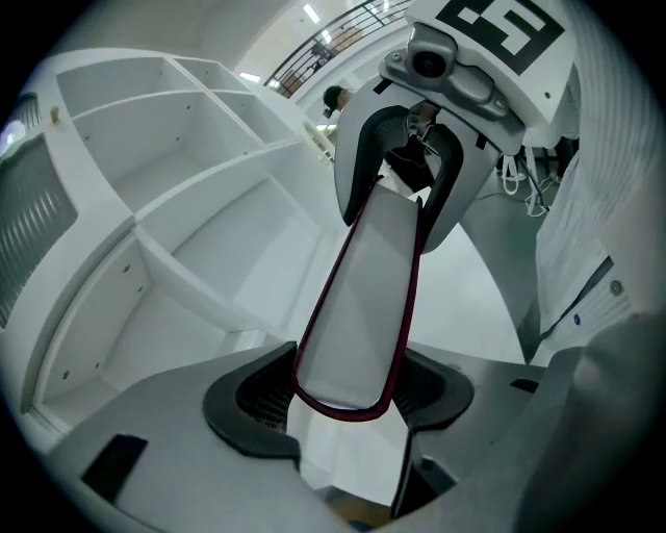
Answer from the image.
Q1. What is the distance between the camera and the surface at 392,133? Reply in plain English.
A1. I'd say 10.2 centimeters.

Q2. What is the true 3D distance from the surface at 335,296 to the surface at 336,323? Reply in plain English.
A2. 1.3 centimeters or so.

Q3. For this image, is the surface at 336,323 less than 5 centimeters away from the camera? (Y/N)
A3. N

